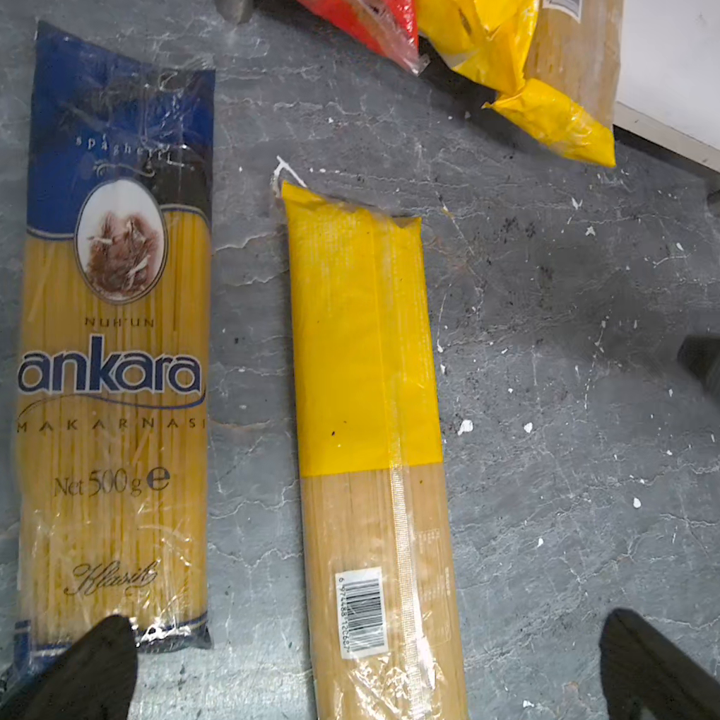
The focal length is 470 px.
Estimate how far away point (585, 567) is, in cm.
32.8
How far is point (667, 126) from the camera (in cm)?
34.1
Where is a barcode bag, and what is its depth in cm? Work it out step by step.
Position in the image: (369, 439)
Edges: (302, 502), (446, 495)
Size in pixels = sqrt((446 - 302)^2 + (502 - 495)^2) = 144 px
True size ≈ 8.0 cm
Depth = focal length * true size / size in pixels = 470 * 8.0 / 144 = 26.1 cm
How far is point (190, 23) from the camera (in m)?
0.28
